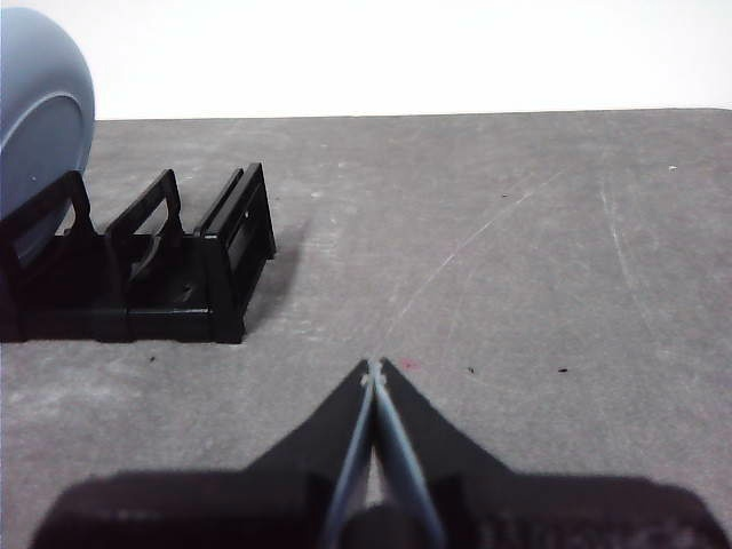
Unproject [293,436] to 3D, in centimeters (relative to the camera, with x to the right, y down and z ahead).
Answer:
(-1.4, 2.8, 8.9)

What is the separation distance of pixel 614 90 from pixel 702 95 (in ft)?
0.407

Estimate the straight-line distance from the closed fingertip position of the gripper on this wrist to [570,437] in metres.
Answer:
0.171

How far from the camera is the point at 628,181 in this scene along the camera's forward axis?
52.3 centimetres

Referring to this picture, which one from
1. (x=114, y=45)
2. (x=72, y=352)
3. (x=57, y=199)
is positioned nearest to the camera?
(x=72, y=352)

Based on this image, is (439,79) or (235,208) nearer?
(235,208)

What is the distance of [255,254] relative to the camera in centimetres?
39.1

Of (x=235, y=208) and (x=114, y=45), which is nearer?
(x=235, y=208)

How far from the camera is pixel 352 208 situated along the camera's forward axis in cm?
49.4

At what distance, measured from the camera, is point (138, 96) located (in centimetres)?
76.1

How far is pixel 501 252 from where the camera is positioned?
415 mm

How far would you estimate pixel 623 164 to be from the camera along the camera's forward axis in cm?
56.2

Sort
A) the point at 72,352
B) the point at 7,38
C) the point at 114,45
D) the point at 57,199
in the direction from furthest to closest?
the point at 114,45 > the point at 57,199 > the point at 72,352 > the point at 7,38

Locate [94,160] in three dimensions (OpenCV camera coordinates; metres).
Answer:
(-0.338, -0.135, 0.624)

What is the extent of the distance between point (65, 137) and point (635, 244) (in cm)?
43.2

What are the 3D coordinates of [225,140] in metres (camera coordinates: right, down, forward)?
(-0.195, -0.174, 0.677)

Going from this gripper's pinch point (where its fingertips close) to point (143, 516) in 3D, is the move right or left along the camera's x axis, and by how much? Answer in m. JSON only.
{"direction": "left", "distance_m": 0.023}

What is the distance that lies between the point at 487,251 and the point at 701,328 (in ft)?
0.510

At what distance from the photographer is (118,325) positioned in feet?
1.085

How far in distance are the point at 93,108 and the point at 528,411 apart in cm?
36.4

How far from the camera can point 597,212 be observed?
468 mm

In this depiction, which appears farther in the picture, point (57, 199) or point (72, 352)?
point (57, 199)

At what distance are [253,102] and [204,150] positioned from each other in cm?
15.5

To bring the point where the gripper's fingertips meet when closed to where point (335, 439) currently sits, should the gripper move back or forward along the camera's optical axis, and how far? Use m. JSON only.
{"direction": "back", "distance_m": 0.046}

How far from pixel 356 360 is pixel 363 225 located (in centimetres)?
17.8

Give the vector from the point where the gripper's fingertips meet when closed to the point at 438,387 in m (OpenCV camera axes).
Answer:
(0.036, 0.039, 0.160)

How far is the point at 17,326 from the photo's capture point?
333 mm
